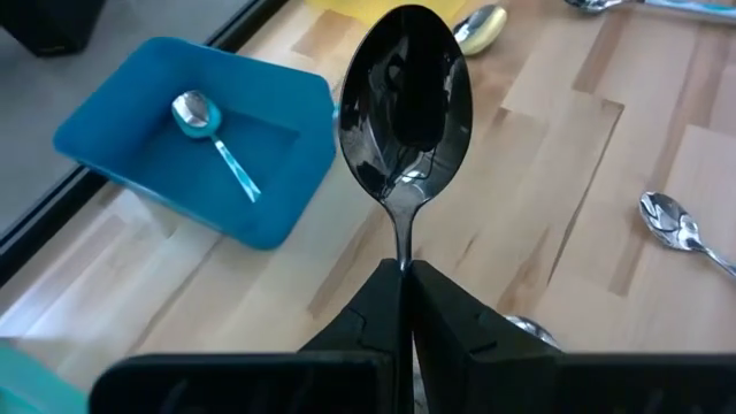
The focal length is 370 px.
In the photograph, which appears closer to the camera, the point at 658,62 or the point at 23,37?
the point at 658,62

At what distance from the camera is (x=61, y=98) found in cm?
173.3

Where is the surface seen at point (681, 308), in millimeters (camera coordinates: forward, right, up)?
(223, 188, -60)

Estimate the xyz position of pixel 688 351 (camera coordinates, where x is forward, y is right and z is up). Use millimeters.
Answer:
(213, 183, -81)

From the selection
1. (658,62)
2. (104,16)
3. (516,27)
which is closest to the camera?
(658,62)

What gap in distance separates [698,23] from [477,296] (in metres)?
0.319

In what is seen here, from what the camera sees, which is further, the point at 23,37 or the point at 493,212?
the point at 23,37

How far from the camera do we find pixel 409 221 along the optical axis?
0.359ft

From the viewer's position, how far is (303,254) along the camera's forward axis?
0.274 meters

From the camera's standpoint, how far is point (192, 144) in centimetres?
33.5

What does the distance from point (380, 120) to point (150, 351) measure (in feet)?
0.822

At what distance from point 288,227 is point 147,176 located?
0.488 feet

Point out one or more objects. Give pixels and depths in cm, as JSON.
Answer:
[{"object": "blue bin", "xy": [248, 127], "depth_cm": 33.8}, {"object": "black spoon", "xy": [405, 98], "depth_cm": 10.4}]

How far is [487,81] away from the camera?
0.327 m

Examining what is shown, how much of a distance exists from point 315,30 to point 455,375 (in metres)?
0.398

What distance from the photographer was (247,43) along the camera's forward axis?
0.395 meters

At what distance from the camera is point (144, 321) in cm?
26.7

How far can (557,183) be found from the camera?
0.273m
